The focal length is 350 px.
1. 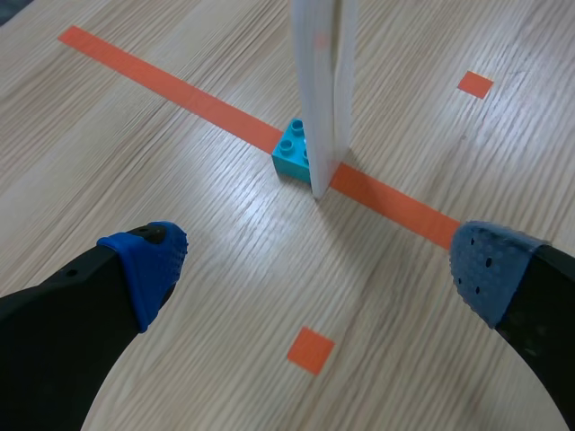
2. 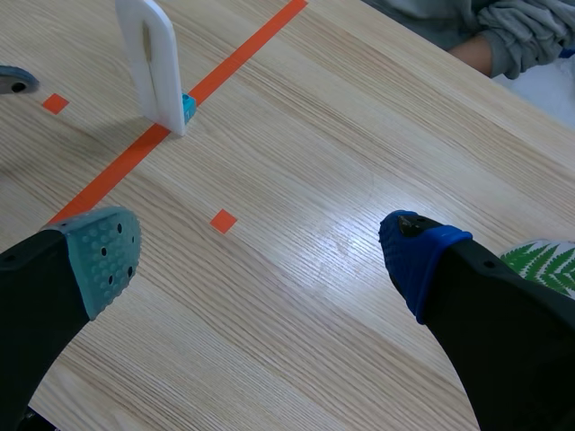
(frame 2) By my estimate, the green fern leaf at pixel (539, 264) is 31.6 centimetres from the camera.
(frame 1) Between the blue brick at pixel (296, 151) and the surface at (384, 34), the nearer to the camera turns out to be the blue brick at pixel (296, 151).
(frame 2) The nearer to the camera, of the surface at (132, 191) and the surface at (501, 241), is the surface at (132, 191).
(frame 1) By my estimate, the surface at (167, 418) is 18.8 centimetres from the camera.
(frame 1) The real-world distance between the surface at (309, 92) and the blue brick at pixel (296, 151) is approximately 8.2 centimetres.
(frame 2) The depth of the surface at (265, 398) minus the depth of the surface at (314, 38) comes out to -16.7 centimetres.
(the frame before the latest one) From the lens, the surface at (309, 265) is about 21.2 centimetres away.
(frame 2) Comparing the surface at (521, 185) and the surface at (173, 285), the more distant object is the surface at (521, 185).
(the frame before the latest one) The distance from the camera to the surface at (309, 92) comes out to 14.3 centimetres.
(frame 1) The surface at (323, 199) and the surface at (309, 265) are 4.4 centimetres apart.
